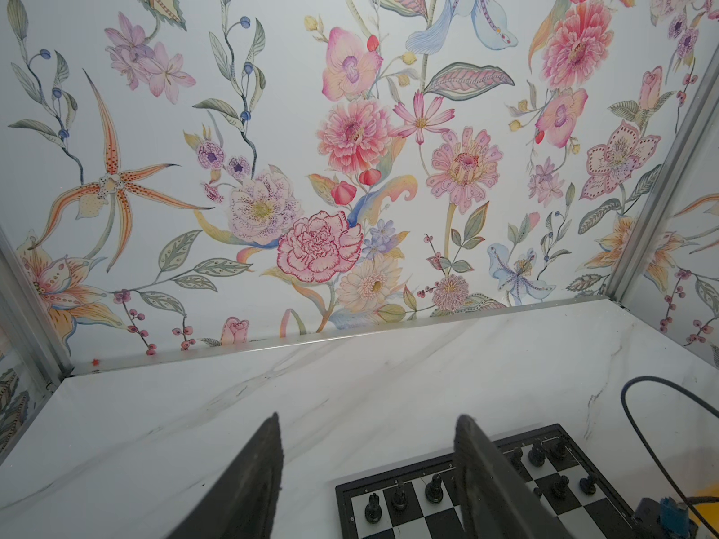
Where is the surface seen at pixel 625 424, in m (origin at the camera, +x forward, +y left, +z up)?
(0.443, -0.397, -0.216)

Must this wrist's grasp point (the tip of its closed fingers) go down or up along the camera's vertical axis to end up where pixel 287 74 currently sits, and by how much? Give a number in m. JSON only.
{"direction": "up", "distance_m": 0.308}

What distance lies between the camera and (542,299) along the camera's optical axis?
75.6cm

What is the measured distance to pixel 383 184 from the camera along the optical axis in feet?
1.763

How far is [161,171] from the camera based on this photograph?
0.445 meters

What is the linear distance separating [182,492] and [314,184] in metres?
0.421

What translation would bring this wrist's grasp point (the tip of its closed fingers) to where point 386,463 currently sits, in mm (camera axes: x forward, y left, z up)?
(297, -33, -183)

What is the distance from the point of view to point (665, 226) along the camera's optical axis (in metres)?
0.664

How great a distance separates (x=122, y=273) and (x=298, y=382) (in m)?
0.323

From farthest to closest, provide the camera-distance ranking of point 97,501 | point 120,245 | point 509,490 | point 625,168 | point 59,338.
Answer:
1. point 625,168
2. point 59,338
3. point 120,245
4. point 97,501
5. point 509,490

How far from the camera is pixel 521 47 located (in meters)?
0.480

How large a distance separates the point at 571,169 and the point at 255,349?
2.331 feet

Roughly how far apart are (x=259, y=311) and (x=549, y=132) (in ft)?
2.088

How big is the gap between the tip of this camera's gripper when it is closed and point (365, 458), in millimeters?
352

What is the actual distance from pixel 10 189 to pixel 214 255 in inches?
10.00

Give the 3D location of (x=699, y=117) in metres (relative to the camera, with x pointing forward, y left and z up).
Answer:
(0.575, -0.680, 0.283)

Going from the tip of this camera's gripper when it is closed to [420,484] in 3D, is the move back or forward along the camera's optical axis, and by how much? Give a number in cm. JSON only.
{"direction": "forward", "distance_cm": 25.9}

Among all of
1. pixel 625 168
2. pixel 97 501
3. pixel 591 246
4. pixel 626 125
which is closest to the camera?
pixel 97 501

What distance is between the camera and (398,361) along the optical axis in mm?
539

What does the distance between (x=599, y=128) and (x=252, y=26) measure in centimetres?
63.9

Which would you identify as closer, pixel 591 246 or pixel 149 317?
pixel 149 317

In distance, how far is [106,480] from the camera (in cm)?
37.3

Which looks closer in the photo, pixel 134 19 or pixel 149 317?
pixel 134 19

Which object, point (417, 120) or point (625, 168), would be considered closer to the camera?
point (417, 120)

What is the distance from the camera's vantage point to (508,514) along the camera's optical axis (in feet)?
0.200

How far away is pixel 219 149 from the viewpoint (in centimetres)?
45.1

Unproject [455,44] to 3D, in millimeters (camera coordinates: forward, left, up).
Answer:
(459, -150, 328)
